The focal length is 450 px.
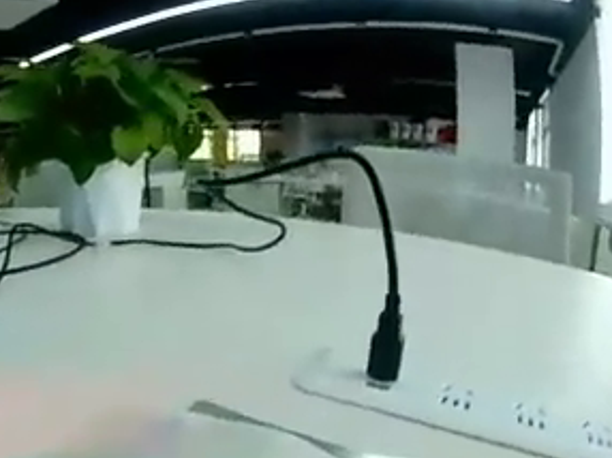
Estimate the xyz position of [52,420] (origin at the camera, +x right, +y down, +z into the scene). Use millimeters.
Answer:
(-112, 83, 166)

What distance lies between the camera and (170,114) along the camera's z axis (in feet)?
1.969

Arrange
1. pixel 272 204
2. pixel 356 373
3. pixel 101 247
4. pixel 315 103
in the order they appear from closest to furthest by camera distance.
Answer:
1. pixel 356 373
2. pixel 101 247
3. pixel 272 204
4. pixel 315 103

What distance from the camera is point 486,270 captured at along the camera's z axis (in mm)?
546

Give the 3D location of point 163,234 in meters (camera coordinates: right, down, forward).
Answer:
(-0.205, 0.004, 0.641)

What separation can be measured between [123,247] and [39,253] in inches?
4.40

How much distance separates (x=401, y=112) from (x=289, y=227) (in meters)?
5.160

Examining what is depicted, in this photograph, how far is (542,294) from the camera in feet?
1.514

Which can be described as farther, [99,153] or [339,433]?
[99,153]

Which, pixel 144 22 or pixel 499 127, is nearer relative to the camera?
pixel 144 22

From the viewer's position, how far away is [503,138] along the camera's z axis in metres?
4.682

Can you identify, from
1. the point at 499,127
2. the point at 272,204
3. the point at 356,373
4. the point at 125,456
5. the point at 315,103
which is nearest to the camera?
the point at 125,456

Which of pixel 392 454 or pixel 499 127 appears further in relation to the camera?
pixel 499 127

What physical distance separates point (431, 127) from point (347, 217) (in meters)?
4.988

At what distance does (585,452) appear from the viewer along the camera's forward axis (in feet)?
0.564

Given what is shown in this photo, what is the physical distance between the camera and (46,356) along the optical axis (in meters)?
0.230

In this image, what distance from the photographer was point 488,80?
4676mm

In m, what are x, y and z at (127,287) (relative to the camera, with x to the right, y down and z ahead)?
(-0.156, 0.049, 0.376)

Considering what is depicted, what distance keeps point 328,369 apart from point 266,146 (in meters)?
5.640

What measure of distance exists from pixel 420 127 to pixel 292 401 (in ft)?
18.605

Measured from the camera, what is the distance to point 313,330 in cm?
29.7

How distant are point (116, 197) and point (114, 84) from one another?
0.595 ft

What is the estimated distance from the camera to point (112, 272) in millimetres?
425
